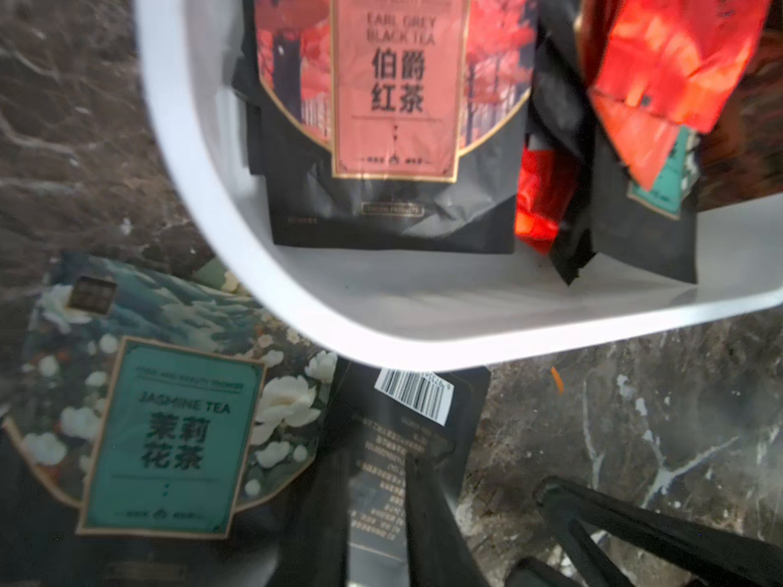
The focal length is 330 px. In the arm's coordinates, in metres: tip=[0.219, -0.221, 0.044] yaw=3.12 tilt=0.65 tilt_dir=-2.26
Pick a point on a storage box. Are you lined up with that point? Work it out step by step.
Storage box: pixel (432, 345)
Going straight down, the gripper lands at: (357, 439)
Gap right in the image ≈ -0.006 m (measured parallel to the ground, though from here the point appears right of the landing spot)
Gap up in the image ≈ 0.039 m
Image right, in the arm's axes = (cos(yaw), sin(yaw)) = (cos(3.12), sin(3.12)) = (-1.000, 0.022)
Image up, in the arm's axes = (-sin(yaw), cos(yaw)) = (-0.022, -1.000)
Move = gap right × image right + gap up × image up = -0.006 × (-1.000, 0.022) + 0.039 × (-0.022, -1.000) = (0.005, -0.039) m
New position = tip + move = (0.219, -0.221) + (0.005, -0.039) = (0.224, -0.260) m
Distance to move = √(0.005² + (-0.039)²) = 0.039 m
Lined up (within 0.02 m)? 0.039 ≥ 0.02, so no
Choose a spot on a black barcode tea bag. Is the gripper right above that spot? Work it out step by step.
Black barcode tea bag: pixel (414, 399)
Going straight down, the gripper lands at: (357, 439)
Gap right in the image ≈ 0.024 m
Gap up in the image ≈ 0.010 m
Image right, in the arm's axes = (cos(yaw), sin(yaw)) = (cos(3.12), sin(3.12)) = (-1.000, 0.022)
Image up, in the arm's axes = (-sin(yaw), cos(yaw)) = (-0.022, -1.000)
Move = gap right × image right + gap up × image up = 0.024 × (-1.000, 0.022) + 0.010 × (-0.022, -1.000) = (-0.024, -0.009) m
New position = tip + move = (0.219, -0.221) + (-0.024, -0.009) = (0.195, -0.230) m
Distance to move = √((-0.024)² + (-0.009)²) = 0.026 m
Lined up (within 0.02 m)? 0.026 ≥ 0.02, so no
